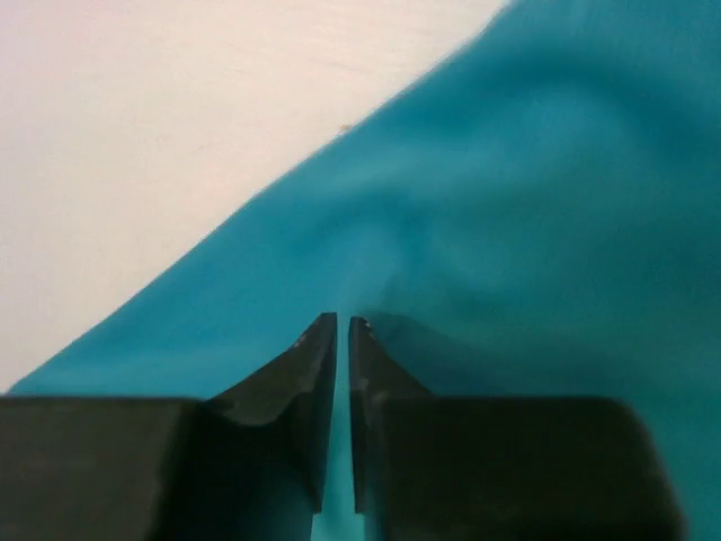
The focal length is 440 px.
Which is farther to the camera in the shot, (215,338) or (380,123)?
(215,338)

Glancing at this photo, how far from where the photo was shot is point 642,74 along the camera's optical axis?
11.2 centimetres

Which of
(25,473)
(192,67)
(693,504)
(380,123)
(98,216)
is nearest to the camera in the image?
(25,473)

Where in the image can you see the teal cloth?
(541, 170)

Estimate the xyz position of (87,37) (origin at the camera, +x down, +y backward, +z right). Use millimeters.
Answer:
(-147, -268, -168)

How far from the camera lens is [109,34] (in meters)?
0.254

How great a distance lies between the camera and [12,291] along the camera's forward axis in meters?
0.419

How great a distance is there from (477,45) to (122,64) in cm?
21.5

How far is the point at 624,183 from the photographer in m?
0.118

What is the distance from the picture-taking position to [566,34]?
12.0 centimetres

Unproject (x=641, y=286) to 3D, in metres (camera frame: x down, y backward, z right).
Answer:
(0.003, -0.119, 0.076)

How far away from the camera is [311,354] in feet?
0.341

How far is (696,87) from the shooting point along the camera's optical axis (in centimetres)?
10.7

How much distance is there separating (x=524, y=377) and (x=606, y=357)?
0.079 ft

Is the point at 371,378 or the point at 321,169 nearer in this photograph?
the point at 371,378

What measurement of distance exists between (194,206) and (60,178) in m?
0.162

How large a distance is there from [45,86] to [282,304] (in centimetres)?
27.2

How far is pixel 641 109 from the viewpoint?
114 mm
